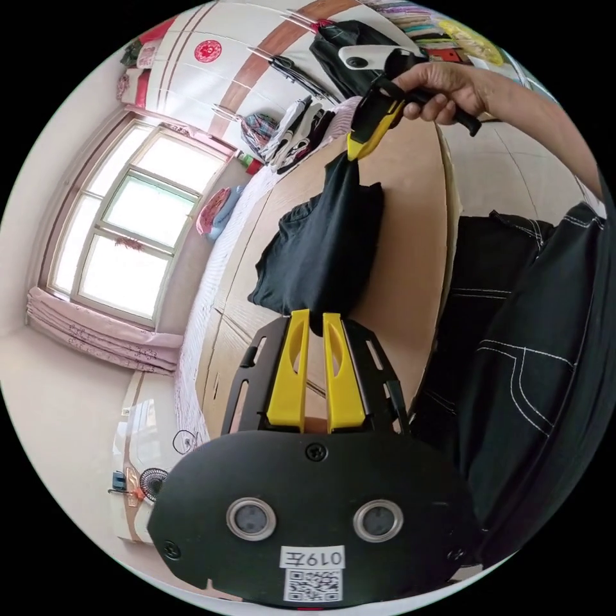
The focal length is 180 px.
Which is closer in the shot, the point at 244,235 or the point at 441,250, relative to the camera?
the point at 441,250

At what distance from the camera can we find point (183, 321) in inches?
96.65

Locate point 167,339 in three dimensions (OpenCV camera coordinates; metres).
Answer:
(-2.083, 0.406, 2.104)

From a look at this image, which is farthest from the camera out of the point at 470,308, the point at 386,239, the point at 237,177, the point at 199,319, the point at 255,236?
the point at 237,177

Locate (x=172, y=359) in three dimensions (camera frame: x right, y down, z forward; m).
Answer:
(-2.042, 0.705, 2.137)

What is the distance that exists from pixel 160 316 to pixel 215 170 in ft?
9.40

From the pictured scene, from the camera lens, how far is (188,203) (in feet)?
7.91

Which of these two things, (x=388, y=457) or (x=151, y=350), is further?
(x=151, y=350)

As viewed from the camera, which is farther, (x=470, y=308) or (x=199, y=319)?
(x=199, y=319)

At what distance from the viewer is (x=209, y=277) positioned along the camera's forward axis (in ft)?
6.00

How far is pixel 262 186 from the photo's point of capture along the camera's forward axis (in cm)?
128.5

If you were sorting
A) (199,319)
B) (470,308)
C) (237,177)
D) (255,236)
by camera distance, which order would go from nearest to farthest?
(470,308), (255,236), (199,319), (237,177)

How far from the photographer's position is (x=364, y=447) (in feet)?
0.15

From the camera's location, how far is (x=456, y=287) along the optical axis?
211 mm

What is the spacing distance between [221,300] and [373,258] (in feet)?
3.05

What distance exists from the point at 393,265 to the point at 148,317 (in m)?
3.34

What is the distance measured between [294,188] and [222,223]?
1957 mm

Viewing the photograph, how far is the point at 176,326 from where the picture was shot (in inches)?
94.02

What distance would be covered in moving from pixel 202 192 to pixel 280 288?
351.1cm

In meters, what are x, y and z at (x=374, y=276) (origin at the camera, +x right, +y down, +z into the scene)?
(0.098, -0.055, 0.267)

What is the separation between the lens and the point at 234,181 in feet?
8.53

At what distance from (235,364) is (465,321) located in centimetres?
64.3

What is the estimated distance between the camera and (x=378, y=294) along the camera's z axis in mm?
255
